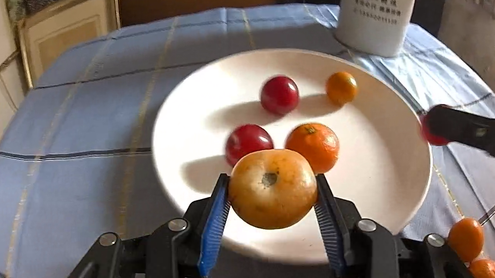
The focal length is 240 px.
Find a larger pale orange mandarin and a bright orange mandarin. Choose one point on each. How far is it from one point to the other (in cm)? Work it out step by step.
Larger pale orange mandarin: pixel (273, 188), depth ≈ 10.1 cm
Bright orange mandarin: pixel (313, 146), depth ≈ 17.5 cm
Offset across the image ≈ 3.2 cm
Depth offset = 17.5 − 10.1 = 7.4 cm
Distance = √(offset across the image² + depth offset²) = √(3.2² + 7.4²) = 8.1 cm
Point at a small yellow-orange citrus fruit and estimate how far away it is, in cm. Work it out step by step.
Location: (341, 87)
Edge pixels: (334, 73), (348, 103)
Span in pixels = √((348 − 334)² + (103 − 73)²) = 33 px
Actual span ≈ 3.7 cm
Distance = focal length × actual span / span in pixels = 240 × 3.7 / 33 = 26.9 cm
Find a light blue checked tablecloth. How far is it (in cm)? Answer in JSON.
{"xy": [80, 157], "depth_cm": 20.1}
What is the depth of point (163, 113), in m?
0.20
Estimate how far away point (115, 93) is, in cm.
28.4
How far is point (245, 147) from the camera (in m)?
0.17
